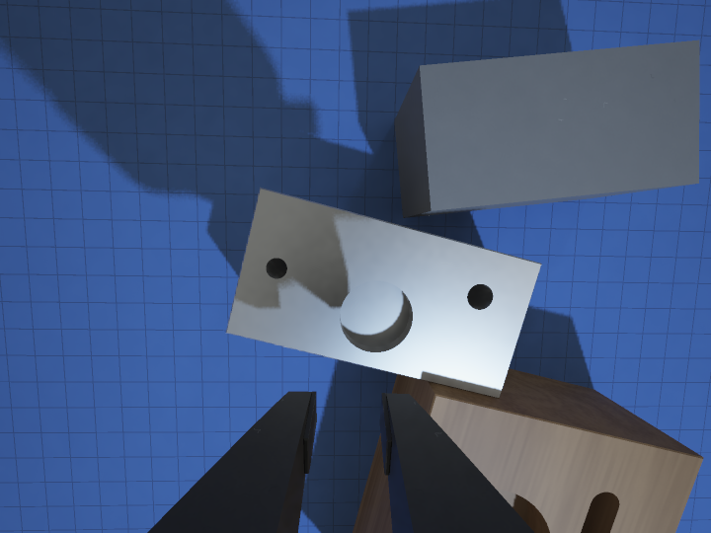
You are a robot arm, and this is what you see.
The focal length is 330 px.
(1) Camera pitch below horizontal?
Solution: 84 degrees
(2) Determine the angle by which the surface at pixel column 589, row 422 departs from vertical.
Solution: 0 degrees
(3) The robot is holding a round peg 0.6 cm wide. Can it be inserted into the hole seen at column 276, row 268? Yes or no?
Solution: yes
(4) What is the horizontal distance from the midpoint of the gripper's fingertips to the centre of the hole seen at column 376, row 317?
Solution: 2.1 cm
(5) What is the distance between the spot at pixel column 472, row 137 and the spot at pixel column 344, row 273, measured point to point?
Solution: 6.7 cm
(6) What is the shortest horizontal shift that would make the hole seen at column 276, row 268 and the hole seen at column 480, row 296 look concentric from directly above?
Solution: 7.9 cm
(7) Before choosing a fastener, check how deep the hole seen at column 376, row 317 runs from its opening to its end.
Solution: 0.7 cm
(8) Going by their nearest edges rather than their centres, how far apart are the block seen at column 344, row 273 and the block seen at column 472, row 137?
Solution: 0.7 cm
